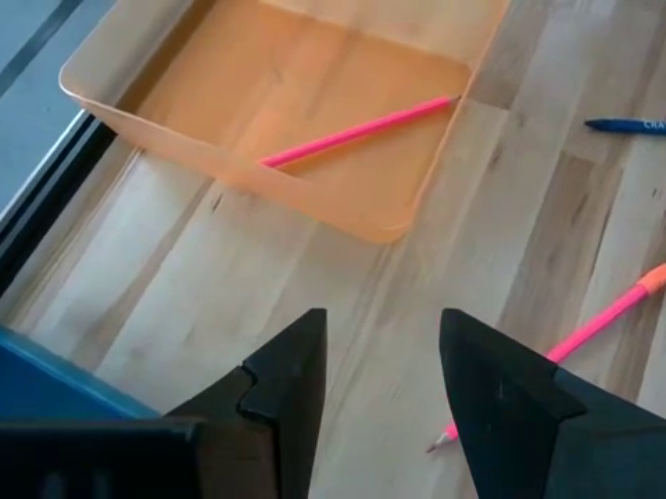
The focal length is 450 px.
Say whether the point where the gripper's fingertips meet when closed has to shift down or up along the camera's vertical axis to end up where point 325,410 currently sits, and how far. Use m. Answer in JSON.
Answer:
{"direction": "down", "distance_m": 0.079}

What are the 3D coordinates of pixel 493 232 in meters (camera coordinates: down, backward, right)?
(-0.012, -0.304, 0.110)

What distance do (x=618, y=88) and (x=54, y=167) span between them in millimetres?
433

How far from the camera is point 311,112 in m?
0.356

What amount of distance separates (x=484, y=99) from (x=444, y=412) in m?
0.233

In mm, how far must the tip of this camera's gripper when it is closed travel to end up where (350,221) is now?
183

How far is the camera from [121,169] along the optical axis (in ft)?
1.171

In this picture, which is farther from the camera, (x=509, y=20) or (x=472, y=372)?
(x=509, y=20)

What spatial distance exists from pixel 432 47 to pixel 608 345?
0.260m

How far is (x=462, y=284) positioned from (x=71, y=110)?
1685 mm

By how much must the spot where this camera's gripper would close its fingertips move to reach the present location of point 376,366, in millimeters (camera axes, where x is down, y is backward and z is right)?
(53, -172, 13)

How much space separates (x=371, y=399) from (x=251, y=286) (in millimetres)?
110

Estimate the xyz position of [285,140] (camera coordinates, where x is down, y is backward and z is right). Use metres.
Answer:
(-0.084, -0.349, -0.036)

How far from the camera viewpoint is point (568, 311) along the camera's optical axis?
0.915ft

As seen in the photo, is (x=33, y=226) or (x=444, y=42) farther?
(x=444, y=42)

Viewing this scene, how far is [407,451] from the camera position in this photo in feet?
0.857

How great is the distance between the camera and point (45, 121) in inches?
61.67

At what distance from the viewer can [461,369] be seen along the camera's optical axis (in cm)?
8.8

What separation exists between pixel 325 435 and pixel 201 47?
1.079 feet

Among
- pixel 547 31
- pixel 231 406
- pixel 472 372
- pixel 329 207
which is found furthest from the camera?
pixel 547 31

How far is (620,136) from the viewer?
1.045 ft

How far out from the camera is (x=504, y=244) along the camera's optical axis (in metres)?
0.300

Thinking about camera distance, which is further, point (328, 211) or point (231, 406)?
point (328, 211)

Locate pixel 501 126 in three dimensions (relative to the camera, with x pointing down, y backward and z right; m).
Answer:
(-0.092, -0.333, 0.127)

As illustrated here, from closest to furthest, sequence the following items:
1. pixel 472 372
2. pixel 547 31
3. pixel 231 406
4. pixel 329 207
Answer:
pixel 231 406, pixel 472 372, pixel 329 207, pixel 547 31

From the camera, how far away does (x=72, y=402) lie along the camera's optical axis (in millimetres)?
293

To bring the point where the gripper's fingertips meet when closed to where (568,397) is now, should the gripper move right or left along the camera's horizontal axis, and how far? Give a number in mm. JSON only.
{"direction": "right", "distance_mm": 19}
